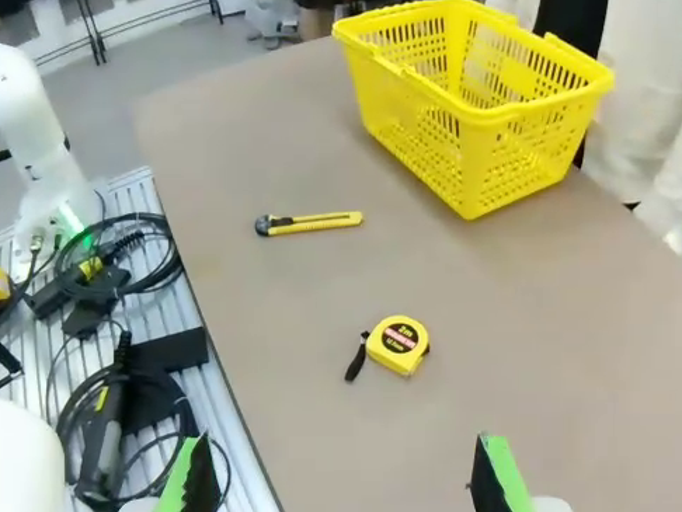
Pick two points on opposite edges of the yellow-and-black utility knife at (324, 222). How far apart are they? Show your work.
Physical size ~ 14.5 cm
Edges: (254, 226), (362, 221)
Size in the image = sqrt((362 - 254)**2 + (226 - 221)**2) = 108 px
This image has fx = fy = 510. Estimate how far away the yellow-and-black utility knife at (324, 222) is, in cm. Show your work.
Distance from the camera = focal length * physical size / size in the image = 510 * 14.5 / 108 = 68.5 cm
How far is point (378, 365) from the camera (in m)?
0.533
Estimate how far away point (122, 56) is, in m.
3.665
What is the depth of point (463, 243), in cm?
63.8
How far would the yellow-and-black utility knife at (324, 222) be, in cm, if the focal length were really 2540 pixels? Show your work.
Distance from the camera = focal length * physical size / size in the image = 2540 * 14.5 / 108 = 341.0 cm
